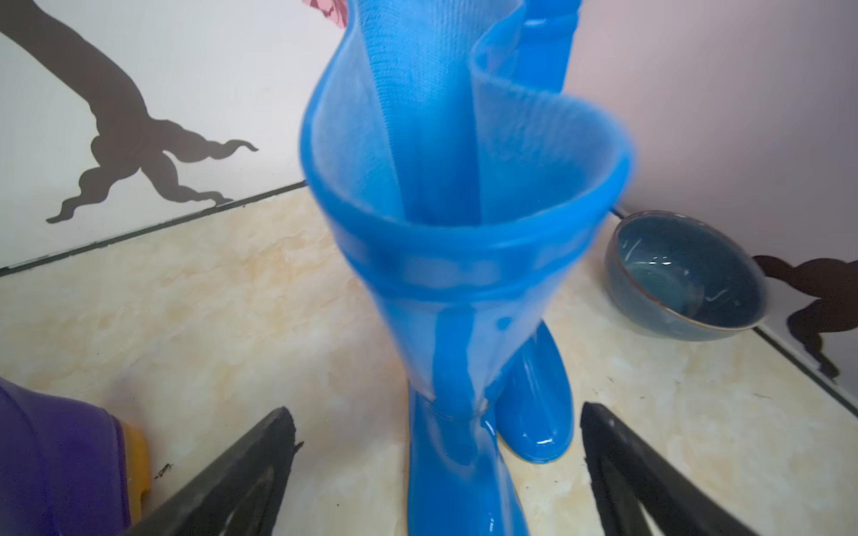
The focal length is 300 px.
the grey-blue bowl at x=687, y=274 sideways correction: 12 inches right
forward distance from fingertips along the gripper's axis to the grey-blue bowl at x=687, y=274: 10 inches
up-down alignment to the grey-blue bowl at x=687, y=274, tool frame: 3 inches down
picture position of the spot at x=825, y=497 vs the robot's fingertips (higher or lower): lower
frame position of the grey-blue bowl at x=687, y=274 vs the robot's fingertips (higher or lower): higher
